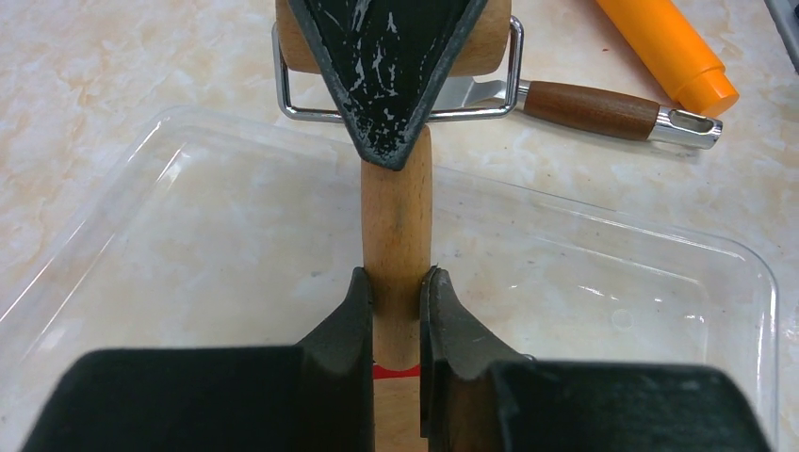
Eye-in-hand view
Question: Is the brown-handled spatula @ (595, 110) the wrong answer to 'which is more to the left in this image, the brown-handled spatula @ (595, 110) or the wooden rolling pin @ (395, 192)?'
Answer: yes

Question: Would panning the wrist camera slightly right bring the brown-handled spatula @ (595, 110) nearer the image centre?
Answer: yes

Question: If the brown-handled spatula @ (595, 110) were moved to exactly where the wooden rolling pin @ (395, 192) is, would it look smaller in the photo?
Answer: no

